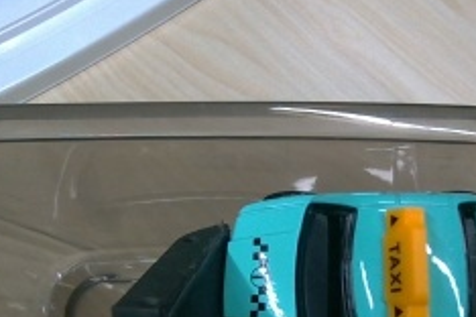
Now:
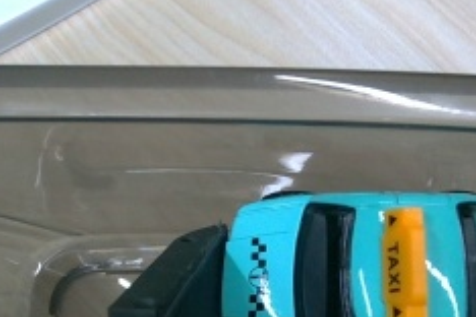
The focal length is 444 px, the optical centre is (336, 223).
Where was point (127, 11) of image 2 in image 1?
[136, 62]
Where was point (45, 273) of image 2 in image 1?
[62, 285]
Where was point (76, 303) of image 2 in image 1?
[88, 310]
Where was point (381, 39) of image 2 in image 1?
[351, 81]
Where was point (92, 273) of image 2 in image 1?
[103, 283]
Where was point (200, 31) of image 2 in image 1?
[198, 77]
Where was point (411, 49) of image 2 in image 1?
[377, 89]
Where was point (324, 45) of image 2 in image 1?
[303, 87]
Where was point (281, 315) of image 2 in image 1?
moved
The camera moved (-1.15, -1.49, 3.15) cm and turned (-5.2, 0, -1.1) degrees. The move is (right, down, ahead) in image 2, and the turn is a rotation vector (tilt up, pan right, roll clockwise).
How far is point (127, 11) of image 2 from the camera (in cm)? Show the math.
Match in image 1: (136, 62)
Lens distortion: small
Corrected for the turn = (136, 62) rotated by (5.2, 0, 1.1) degrees = (132, 11)
Parallax in x = 132 - 127 = 5 px, too small to triangulate
Depth by eye: about 21.5 cm
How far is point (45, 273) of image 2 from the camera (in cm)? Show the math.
Match in image 1: (62, 285)
Lens distortion: small
Corrected for the turn = (62, 285) rotated by (5.2, 0, 1.1) degrees = (63, 239)
Parallax in y = 239 - 273 = -34 px
Pixels from centre = 239 - 223 = 16 px
Depth = (focal length * move down - pixels from centre * move ahead) / parallax = (444 * (-1.49) - 16 * 3.15) / (-34) = (-661.56 - 50.4) / (-34) = -711.96 / (-34) = 20.9 cm
